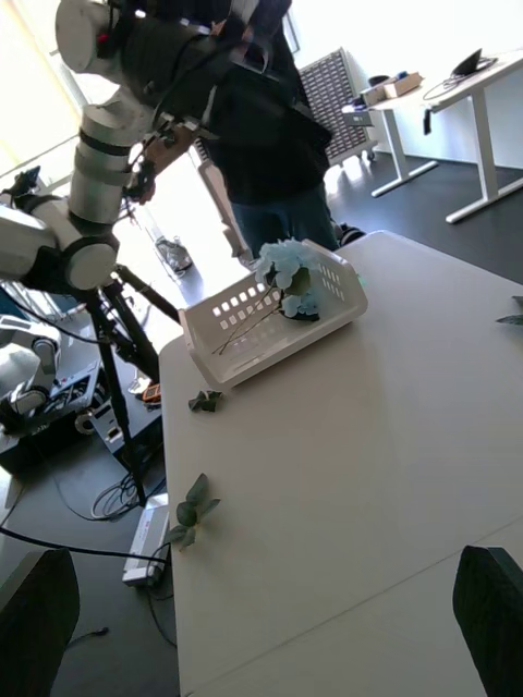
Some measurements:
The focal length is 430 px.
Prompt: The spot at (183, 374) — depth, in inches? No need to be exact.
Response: 41 in, roughly.

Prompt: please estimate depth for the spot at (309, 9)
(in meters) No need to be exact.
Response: Close to 3.92 m.

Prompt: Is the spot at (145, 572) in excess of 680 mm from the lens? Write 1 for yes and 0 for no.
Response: 1

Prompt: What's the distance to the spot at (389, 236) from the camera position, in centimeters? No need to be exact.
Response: I'd estimate 114 cm.

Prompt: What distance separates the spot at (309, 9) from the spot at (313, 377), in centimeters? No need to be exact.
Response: 449 cm

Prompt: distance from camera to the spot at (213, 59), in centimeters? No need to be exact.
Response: Somewhere near 37 cm.

